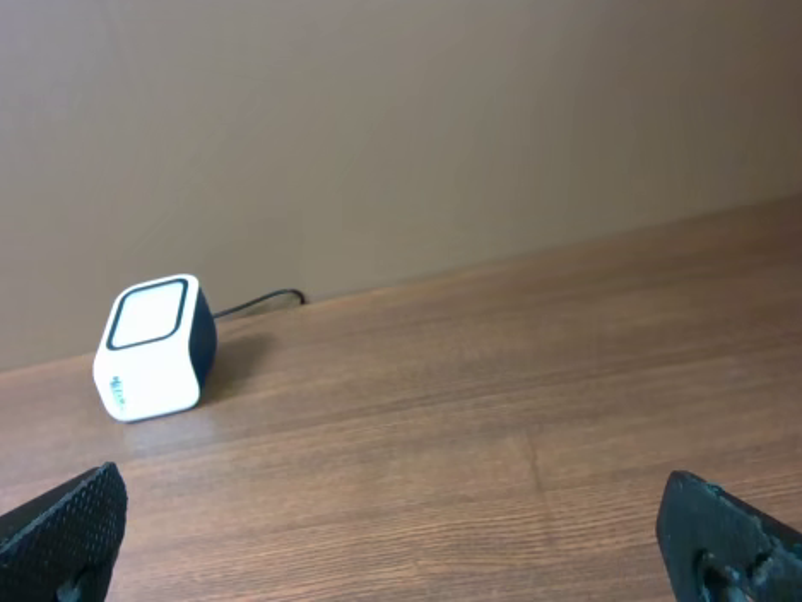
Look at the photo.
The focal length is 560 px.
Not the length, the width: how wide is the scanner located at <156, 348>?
I'd say 11.1 centimetres.
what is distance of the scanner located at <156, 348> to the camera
Close to 48.1 centimetres.
